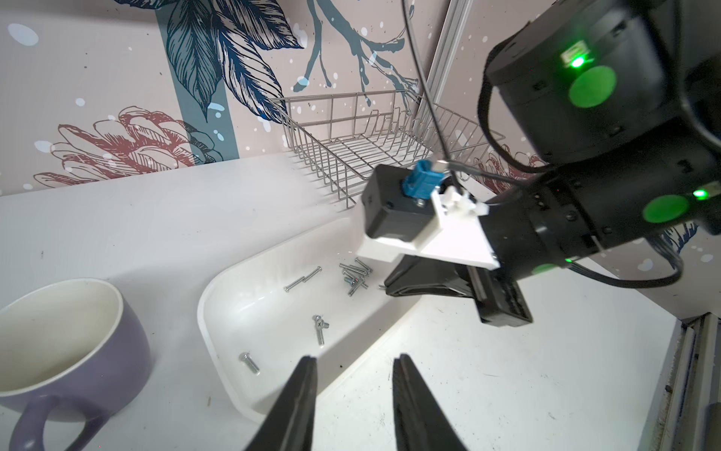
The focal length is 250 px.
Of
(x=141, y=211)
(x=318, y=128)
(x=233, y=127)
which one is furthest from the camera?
(x=318, y=128)

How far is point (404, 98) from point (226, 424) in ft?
2.607

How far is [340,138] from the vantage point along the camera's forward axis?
2.304ft

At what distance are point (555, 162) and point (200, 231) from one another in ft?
1.459

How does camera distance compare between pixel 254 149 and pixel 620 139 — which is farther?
pixel 254 149

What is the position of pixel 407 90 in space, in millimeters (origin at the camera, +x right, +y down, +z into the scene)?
(155, -364, 759)

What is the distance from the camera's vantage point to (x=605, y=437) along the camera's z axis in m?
0.287

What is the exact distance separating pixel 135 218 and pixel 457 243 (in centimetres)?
47.8

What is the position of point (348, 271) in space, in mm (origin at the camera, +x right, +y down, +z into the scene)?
(-12, 74, 388)

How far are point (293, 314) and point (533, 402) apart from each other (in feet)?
1.006

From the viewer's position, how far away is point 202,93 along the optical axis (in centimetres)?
47.7

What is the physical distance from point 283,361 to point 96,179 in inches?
18.18

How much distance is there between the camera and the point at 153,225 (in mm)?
394

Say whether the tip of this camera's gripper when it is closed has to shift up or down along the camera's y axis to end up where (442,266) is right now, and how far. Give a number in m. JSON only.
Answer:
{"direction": "up", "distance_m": 0.020}

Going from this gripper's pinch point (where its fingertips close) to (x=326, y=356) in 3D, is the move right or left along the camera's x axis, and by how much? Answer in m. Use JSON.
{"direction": "left", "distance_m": 0.035}

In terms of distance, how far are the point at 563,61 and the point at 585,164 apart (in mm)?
55

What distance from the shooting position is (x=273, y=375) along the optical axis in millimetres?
274

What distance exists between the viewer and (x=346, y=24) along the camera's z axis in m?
0.551

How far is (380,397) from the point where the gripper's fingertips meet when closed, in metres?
0.227

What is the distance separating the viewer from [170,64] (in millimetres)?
429

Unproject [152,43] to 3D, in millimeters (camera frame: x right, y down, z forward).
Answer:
(-326, -265, 404)

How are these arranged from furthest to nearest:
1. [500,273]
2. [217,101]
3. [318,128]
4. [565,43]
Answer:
[318,128] → [217,101] → [500,273] → [565,43]

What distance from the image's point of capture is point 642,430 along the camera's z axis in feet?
0.980

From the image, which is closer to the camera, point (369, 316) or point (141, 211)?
point (369, 316)

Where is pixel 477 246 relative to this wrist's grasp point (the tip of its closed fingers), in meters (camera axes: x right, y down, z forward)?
(0.072, -0.036, 0.054)

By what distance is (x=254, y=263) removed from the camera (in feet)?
1.015
